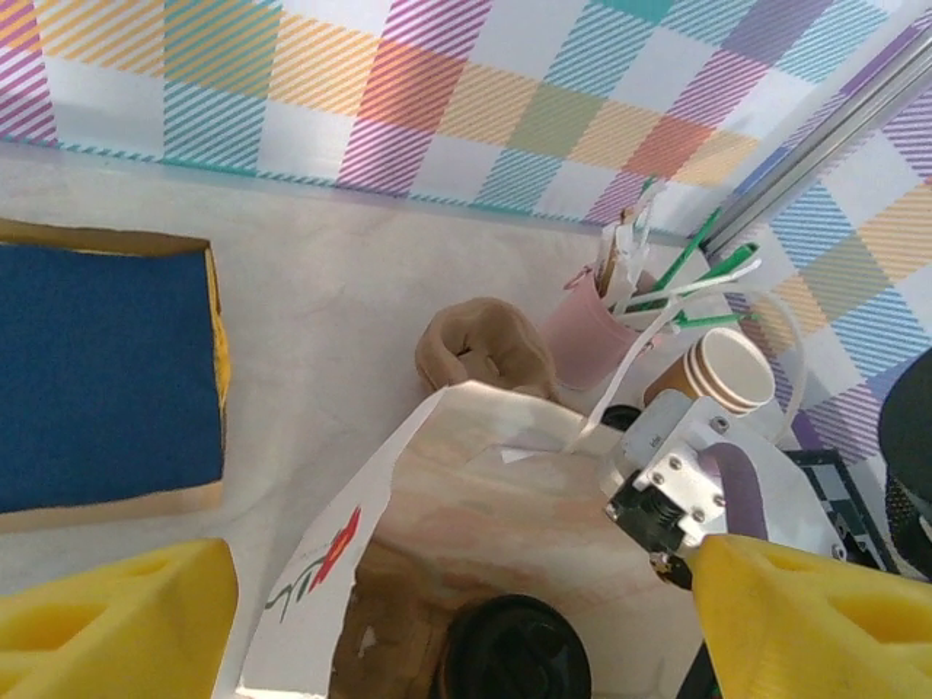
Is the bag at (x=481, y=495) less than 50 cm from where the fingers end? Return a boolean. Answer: True
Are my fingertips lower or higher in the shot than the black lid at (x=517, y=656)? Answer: Higher
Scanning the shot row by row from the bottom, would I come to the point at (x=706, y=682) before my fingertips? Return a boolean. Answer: True
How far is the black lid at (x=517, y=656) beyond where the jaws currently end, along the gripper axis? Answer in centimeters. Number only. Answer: 15.0
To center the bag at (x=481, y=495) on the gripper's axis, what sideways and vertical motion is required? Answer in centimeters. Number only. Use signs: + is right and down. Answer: [1.3, 13.7]
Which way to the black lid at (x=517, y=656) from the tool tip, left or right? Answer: right
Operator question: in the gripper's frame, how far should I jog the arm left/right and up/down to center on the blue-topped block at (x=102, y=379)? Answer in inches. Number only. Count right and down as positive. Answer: [-9.7, 4.6]
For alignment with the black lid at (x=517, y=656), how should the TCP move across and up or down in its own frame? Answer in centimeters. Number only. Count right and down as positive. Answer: [3.4, 23.0]
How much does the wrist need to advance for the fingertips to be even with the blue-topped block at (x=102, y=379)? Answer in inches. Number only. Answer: 10.9
